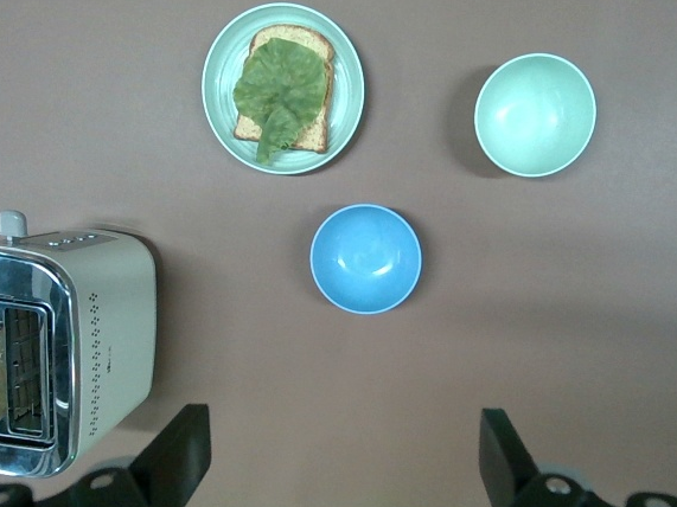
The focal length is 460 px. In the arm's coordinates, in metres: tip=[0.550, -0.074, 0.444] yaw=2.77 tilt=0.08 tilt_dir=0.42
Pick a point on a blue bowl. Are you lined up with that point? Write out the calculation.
Blue bowl: pixel (365, 258)
Where the gripper would land: (385, 259)
Offset right in the picture ≈ -0.025 m
Offset up in the picture ≈ 0.001 m
Picture right, in the arm's axes = (cos(yaw), sin(yaw)) = (cos(2.77), sin(2.77)) = (-0.932, 0.363)
Picture up, in the arm's axes = (-sin(yaw), cos(yaw)) = (-0.363, -0.932)
Move = offset right × picture right + offset up × picture up = -0.025 × (-0.932, 0.363) + 0.001 × (-0.363, -0.932) = (0.023, -0.010) m
New position = tip + move = (0.550, -0.074) + (0.023, -0.010) = (0.573, -0.084) m
Distance to move = √(0.023² + (-0.010)²) = 0.025 m
Lined up (within 0.02 m)? 0.025 ≥ 0.02, so no
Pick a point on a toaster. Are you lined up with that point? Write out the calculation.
Toaster: pixel (70, 350)
Where the gripper would land: (385, 259)
Offset right in the picture ≈ -0.317 m
Offset up in the picture ≈ -0.066 m
Picture right, in the arm's axes = (cos(yaw), sin(yaw)) = (cos(2.77), sin(2.77)) = (-0.932, 0.363)
Picture up, in the arm's axes = (-sin(yaw), cos(yaw)) = (-0.363, -0.932)
Move = offset right × picture right + offset up × picture up = -0.317 × (-0.932, 0.363) + (-0.066) × (-0.363, -0.932) = (0.319, -0.054) m
New position = tip + move = (0.550, -0.074) + (0.319, -0.054) = (0.869, -0.128) m
Distance to move = √(0.319² + (-0.054)²) = 0.324 m
Lined up (within 0.02 m)? 0.324 ≥ 0.02, so no
